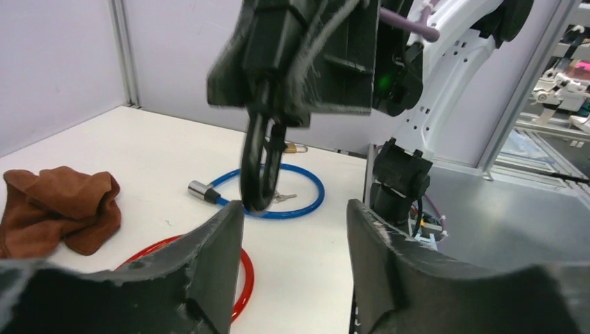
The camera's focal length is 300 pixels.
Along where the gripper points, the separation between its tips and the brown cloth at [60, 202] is 143 millimetres.
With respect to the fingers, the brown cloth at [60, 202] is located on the left.
